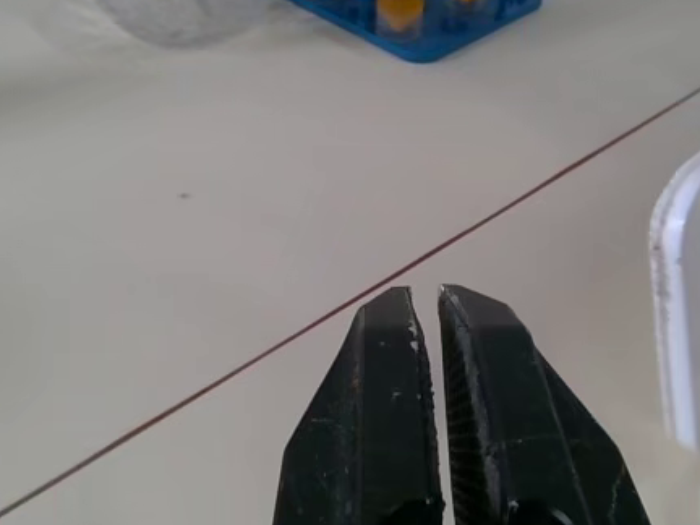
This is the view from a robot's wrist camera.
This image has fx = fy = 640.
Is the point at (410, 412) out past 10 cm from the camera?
No
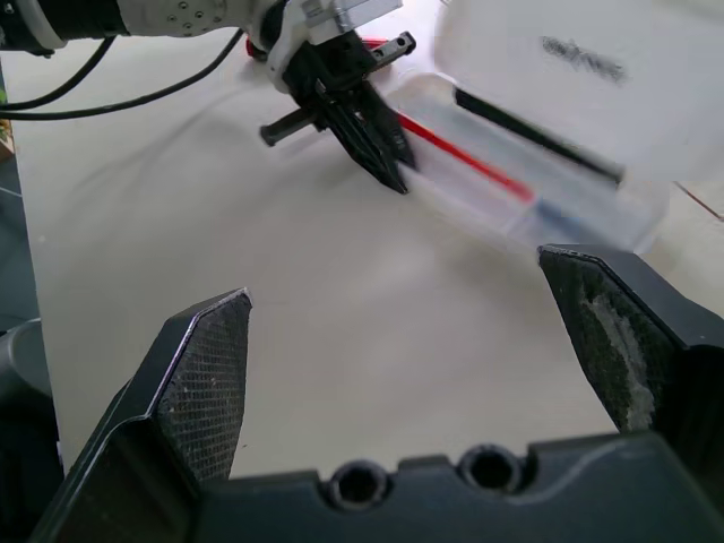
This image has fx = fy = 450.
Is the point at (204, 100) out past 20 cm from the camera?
Yes
